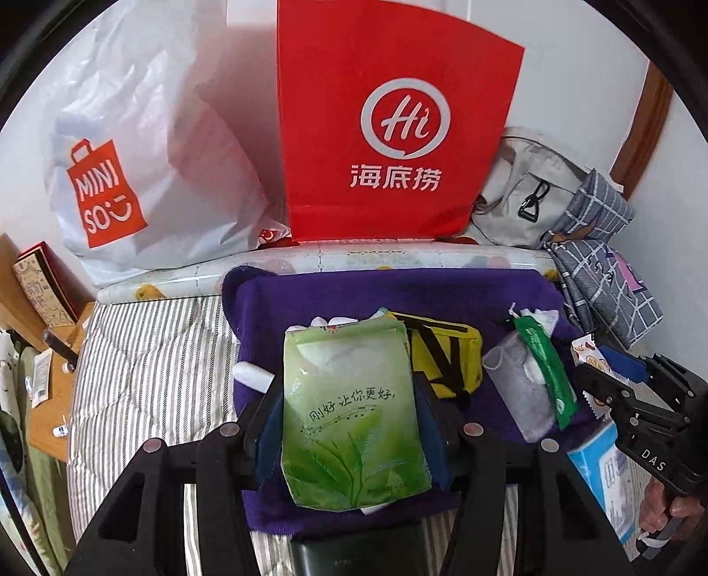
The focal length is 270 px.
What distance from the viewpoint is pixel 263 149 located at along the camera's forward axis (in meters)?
0.26

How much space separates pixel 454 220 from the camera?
31.2 centimetres

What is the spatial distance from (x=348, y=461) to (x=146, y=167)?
229mm

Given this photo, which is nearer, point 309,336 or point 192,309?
point 309,336

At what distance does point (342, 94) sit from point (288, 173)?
0.314ft

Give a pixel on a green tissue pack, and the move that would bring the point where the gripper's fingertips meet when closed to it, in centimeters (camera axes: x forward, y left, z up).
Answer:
(352, 412), offset (-3.5, -0.1, -0.4)

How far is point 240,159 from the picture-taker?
22.7cm

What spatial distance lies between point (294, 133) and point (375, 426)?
0.775 ft

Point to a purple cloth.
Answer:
(390, 288)

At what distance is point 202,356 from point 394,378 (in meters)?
0.20

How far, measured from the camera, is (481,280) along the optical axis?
0.27 meters

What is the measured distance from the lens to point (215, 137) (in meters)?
0.18

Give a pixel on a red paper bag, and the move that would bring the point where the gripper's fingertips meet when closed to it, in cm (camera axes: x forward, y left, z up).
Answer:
(390, 133), offset (8.1, -3.7, 19.5)

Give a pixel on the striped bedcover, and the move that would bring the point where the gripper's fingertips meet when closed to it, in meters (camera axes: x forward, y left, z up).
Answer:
[151, 355], offset (0.088, 0.201, -0.013)

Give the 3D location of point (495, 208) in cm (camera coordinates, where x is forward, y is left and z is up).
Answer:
(32.4, -20.5, 14.0)

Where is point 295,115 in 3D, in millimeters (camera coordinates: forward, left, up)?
(189, 47, 166)

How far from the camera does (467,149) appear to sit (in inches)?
9.01

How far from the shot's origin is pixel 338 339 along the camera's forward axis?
108mm

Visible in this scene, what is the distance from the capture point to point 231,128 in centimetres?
21.8

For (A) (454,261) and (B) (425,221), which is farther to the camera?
(B) (425,221)

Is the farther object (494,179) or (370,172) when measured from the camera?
(494,179)

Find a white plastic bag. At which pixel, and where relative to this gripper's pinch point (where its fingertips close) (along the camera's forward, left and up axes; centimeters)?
[142,160], offset (0.5, 15.4, 14.5)

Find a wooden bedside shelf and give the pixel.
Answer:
(53, 401)
